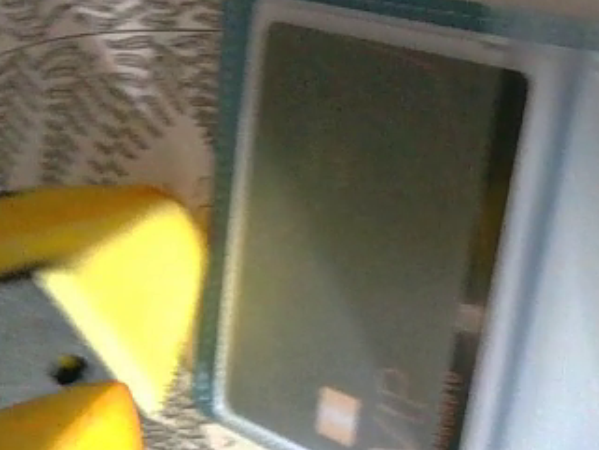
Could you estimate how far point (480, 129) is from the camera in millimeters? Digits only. 119
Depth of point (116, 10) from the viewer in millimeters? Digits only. 177
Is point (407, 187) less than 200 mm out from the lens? Yep
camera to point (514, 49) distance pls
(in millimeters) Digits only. 115
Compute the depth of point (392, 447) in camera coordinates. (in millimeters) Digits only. 145
